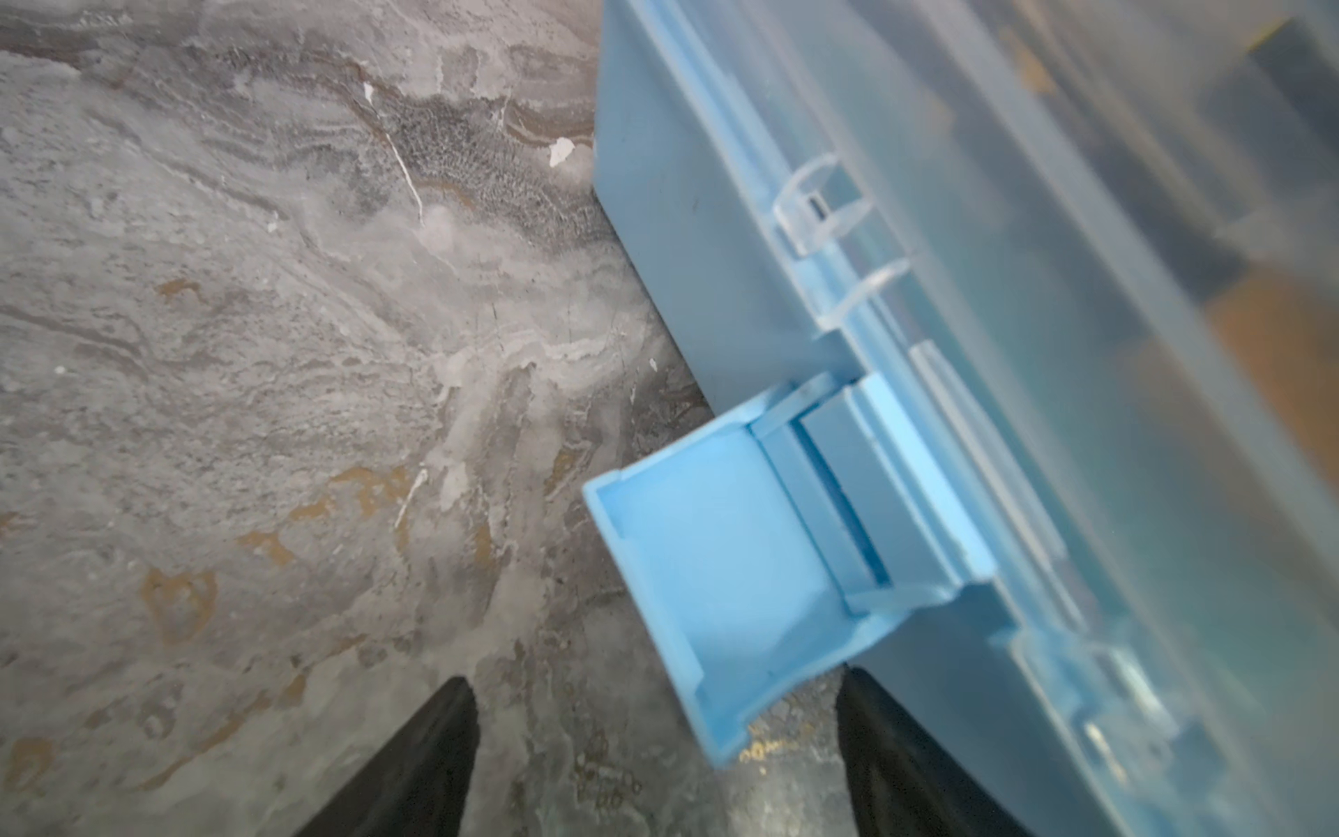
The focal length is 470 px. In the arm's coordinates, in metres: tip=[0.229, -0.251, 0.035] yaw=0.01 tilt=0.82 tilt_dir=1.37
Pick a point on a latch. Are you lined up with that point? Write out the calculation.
Latch: at (724, 566)
Going straight down, the gripper lands at: (653, 702)
Error right in the picture: about 0.011 m
Error up in the picture: about 0.024 m
Picture right, in the arm's axes = (cos(yaw), sin(yaw)) = (cos(0.01), sin(0.01)) = (1.000, 0.010)
Picture up, in the arm's axes = (-sin(yaw), cos(yaw)) = (-0.010, 1.000)
Move = error right * picture right + error up * picture up = 0.011 * (1.000, 0.010) + 0.024 * (-0.010, 1.000) = (0.011, 0.024) m
Goal = tip + move = (0.229, -0.251) + (0.011, 0.024) = (0.240, -0.227) m
Distance to move = sqrt(0.011^2 + 0.024^2) = 0.026 m
Lined up (within 0.02 m)? 0.026 >= 0.02, so no
